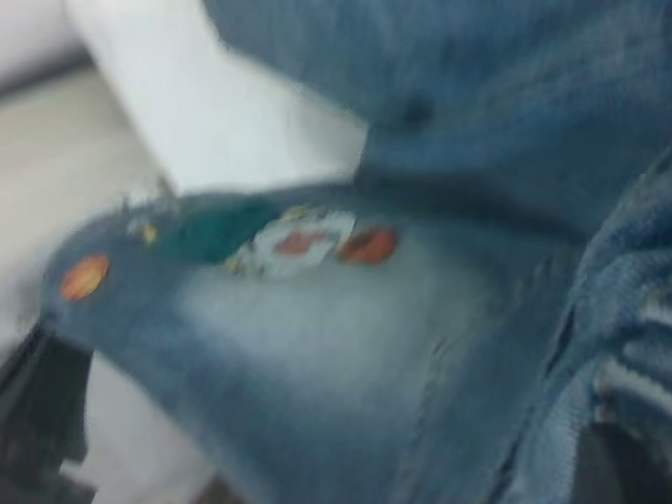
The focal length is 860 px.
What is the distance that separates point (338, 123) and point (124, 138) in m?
0.609

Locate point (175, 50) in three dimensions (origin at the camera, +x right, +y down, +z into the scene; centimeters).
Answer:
(-12.3, -15.5, 66.5)

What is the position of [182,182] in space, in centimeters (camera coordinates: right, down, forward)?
(-15.6, -7.1, 88.4)

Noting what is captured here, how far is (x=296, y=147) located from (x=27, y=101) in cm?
54.5

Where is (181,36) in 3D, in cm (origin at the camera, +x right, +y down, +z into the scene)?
(-11.3, -15.8, 63.6)

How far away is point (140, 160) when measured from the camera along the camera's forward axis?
1074 millimetres

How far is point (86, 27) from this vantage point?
0.867 meters

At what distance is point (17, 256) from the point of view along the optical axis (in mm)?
1020

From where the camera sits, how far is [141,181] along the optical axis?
3.603ft

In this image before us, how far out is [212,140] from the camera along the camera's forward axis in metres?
0.711

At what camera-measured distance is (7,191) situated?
3.187 ft

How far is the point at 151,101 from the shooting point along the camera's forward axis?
31.93 inches

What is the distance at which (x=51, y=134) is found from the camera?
3.232 ft

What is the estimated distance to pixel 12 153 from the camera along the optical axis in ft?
3.168
